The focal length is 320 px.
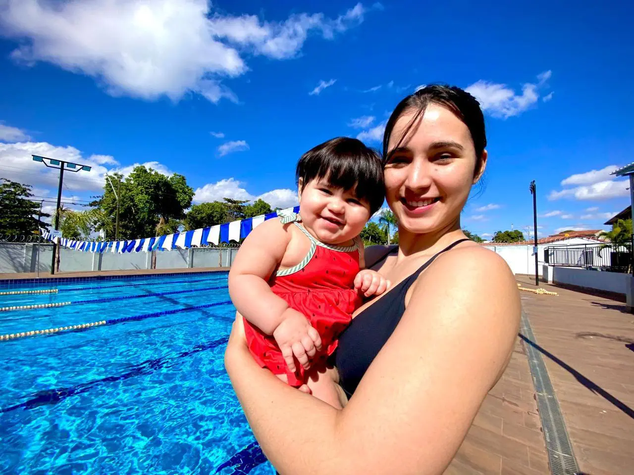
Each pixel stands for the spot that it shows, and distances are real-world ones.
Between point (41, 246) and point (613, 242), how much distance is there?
30218mm

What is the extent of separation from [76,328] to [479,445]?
880cm

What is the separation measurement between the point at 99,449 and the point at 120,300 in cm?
903

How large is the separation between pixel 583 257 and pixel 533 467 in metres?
20.4

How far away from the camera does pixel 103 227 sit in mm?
26688

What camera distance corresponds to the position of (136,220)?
29.0 m

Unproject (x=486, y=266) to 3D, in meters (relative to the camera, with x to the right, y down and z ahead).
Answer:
(0.47, 0.08, 0.88)

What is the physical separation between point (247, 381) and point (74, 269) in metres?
23.1

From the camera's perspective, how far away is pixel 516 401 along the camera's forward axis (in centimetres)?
371

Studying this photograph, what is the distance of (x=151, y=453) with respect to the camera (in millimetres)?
3672

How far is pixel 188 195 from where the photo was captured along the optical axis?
3198cm

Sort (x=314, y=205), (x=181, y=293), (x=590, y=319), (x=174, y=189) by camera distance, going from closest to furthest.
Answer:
(x=314, y=205)
(x=590, y=319)
(x=181, y=293)
(x=174, y=189)

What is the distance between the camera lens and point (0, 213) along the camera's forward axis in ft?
105

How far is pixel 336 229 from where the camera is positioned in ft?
4.99

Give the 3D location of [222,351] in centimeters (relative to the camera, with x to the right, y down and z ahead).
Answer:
(-206, 249, 692)

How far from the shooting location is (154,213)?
30.0 meters

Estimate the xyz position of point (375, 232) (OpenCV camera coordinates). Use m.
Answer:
(7.29, -0.58, 39.41)

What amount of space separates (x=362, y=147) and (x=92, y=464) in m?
4.28

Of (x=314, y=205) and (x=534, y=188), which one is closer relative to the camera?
(x=314, y=205)

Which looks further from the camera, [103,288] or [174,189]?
[174,189]

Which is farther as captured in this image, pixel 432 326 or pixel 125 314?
pixel 125 314

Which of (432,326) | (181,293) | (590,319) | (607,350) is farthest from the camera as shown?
(181,293)

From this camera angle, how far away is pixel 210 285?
1598cm
